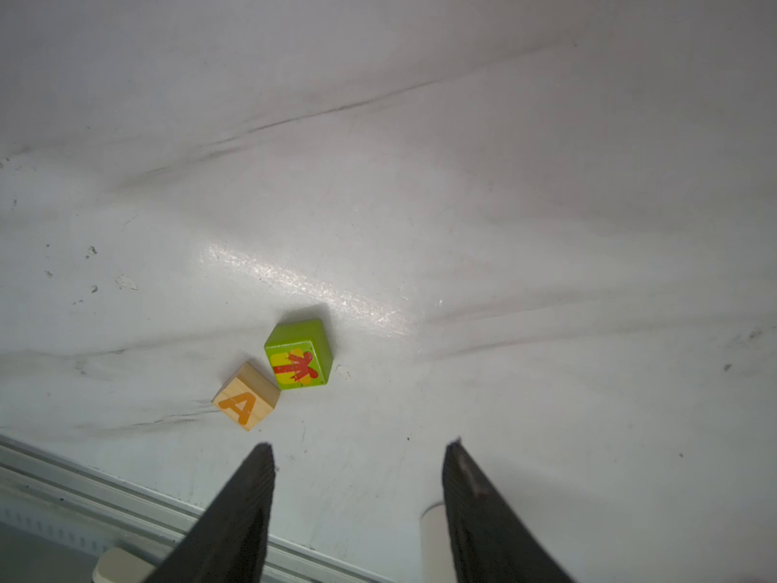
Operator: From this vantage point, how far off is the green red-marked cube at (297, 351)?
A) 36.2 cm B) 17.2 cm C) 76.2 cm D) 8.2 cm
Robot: B
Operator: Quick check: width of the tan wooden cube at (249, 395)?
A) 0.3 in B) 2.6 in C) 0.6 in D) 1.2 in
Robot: D
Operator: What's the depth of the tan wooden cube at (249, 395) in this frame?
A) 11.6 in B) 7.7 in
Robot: B
